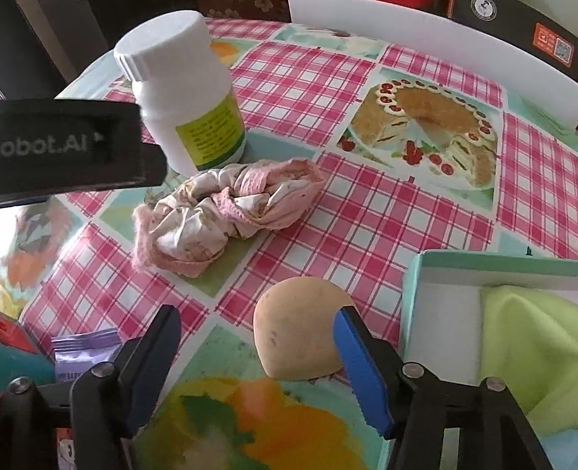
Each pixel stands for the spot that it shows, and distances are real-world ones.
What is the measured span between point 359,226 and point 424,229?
1.54 inches

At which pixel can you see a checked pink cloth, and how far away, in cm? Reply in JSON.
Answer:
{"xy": [396, 227], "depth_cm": 16.6}

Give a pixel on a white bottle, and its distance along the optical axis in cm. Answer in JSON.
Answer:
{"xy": [185, 89], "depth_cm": 13.4}

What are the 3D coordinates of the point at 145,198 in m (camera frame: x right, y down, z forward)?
(-0.100, -0.025, 0.195)

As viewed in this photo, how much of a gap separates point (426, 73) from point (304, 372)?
10.39 inches

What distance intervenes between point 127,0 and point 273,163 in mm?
595

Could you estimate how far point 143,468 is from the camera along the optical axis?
10.9cm

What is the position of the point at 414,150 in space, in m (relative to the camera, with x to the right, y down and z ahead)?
(0.088, -0.057, 0.191)

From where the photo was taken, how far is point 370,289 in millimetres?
150

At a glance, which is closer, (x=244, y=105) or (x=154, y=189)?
(x=154, y=189)

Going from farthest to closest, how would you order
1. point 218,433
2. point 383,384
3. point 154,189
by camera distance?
point 154,189, point 218,433, point 383,384

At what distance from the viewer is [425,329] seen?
133 mm

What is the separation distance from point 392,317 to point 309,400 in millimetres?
57

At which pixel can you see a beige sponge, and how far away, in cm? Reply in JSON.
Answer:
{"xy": [299, 337], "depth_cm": 12.5}

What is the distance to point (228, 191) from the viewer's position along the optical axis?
0.515 ft

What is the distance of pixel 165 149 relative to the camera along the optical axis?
6.75 inches

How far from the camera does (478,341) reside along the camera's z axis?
0.413ft

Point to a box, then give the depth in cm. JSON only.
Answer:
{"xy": [437, 276], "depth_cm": 13.6}

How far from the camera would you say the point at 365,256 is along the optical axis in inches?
6.28

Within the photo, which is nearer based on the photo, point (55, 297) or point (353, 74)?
point (55, 297)

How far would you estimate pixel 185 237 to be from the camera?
14.8 cm

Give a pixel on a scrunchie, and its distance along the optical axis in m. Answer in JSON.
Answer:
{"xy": [224, 216], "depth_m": 0.154}
